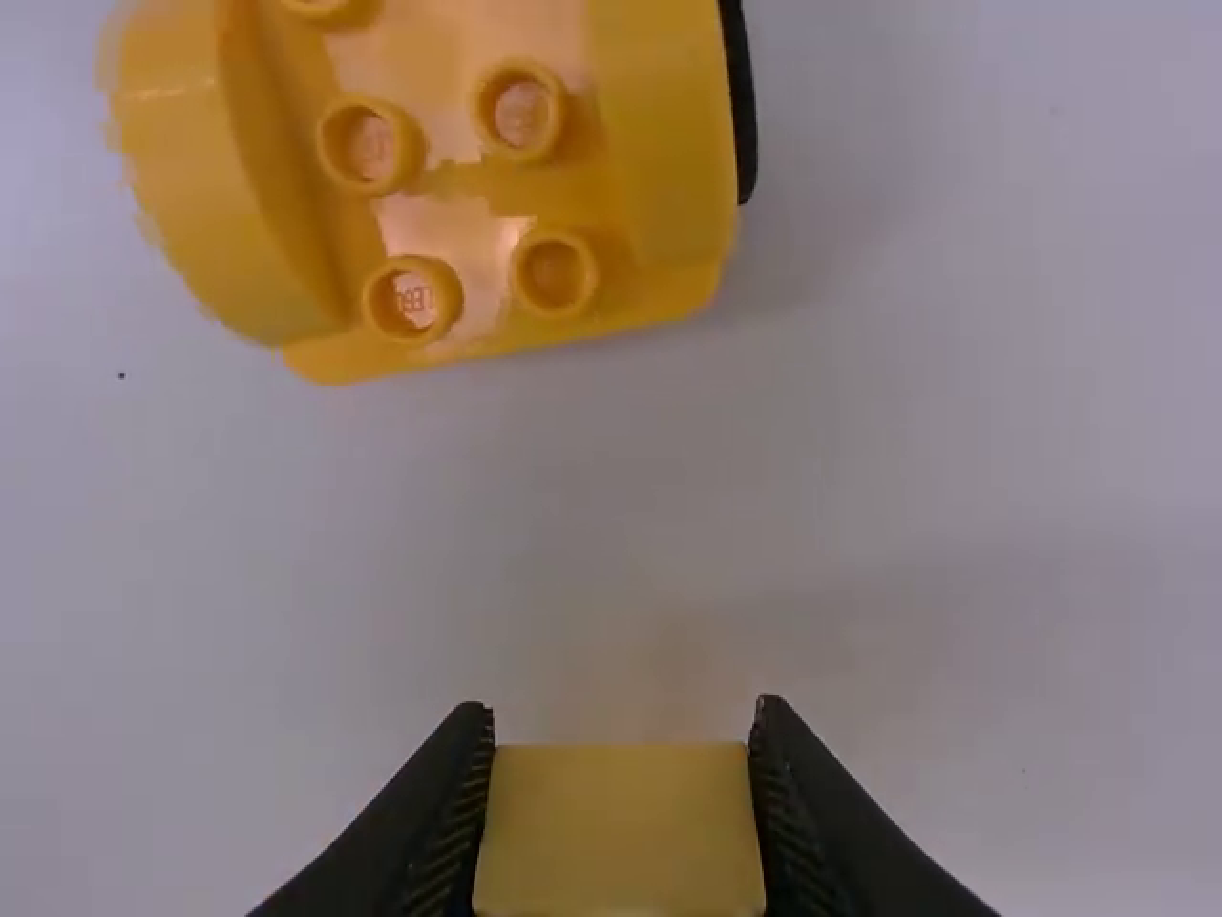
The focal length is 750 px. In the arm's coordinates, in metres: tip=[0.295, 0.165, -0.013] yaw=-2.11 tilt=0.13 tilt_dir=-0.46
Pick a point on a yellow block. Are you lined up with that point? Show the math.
Yellow block: pixel (621, 833)
Spot straight below the gripper: (618, 742)
Gap right in the picture ≈ 0.000 m
Gap up in the picture ≈ -0.001 m
Picture right, in the arm's axes = (cos(yaw), sin(yaw)) = (cos(-2.11), sin(-2.11)) = (-0.513, -0.858)
Picture up, in the arm's axes = (-sin(yaw), cos(yaw)) = (0.858, -0.513)
Move = gap right × picture right + gap up × picture up = 0.000 × (-0.513, -0.858) + (-0.001) × (0.858, -0.513) = (-0.001, 0.001) m
Goal = tip + move = (0.295, 0.165) + (-0.001, 0.001) = (0.294, 0.166) m
Length of the move = √((-0.001)² + 0.001²) = 0.001 m
Lined up (within 0.02 m)? 0.001 < 0.02, so yes
